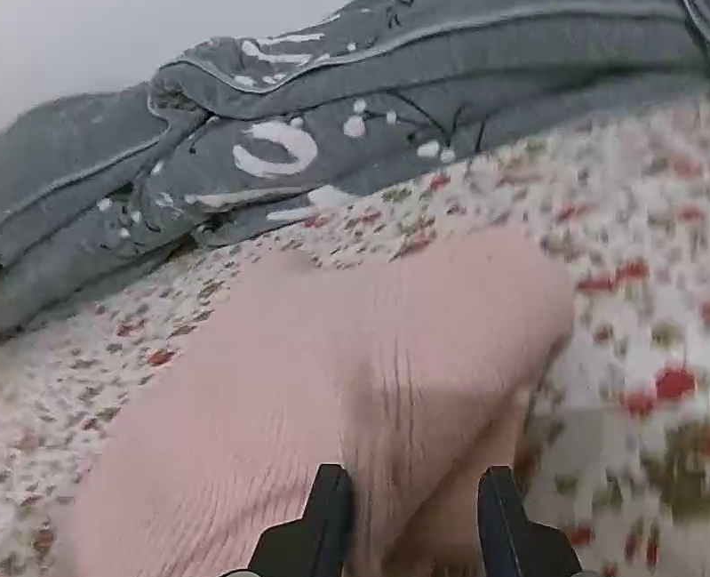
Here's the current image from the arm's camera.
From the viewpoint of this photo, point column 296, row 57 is 67 cm away.
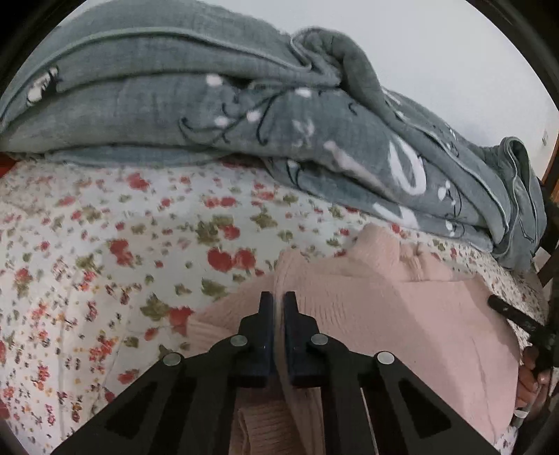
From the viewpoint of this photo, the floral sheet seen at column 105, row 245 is 14 cm away.
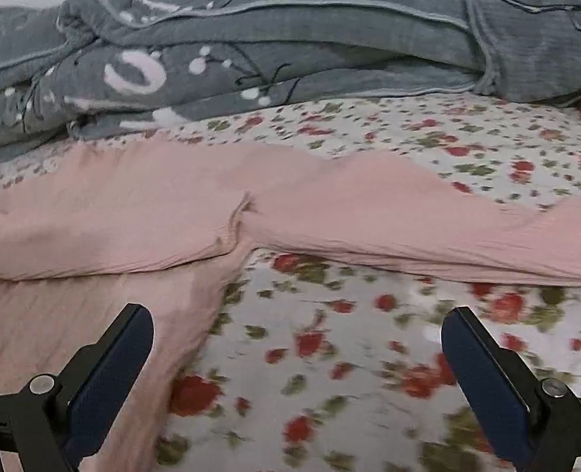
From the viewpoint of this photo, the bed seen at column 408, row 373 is 13 cm away.
